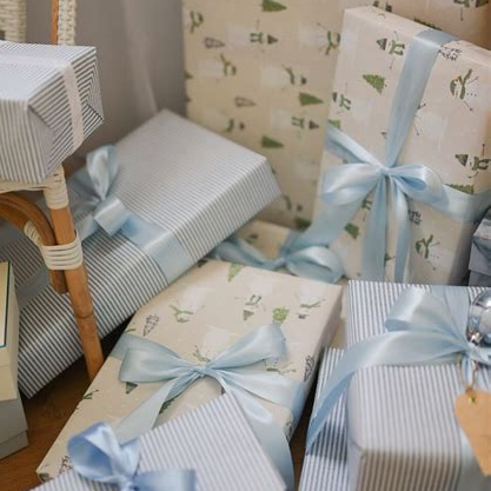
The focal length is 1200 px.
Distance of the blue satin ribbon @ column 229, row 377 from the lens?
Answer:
Approximately 122cm.
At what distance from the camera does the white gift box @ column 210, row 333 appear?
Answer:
The camera is 128cm from the white gift box @ column 210, row 333.
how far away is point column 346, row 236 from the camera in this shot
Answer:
I'd say 141cm.
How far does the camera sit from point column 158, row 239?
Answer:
133cm, roughly.
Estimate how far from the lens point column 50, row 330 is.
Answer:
129cm or so.
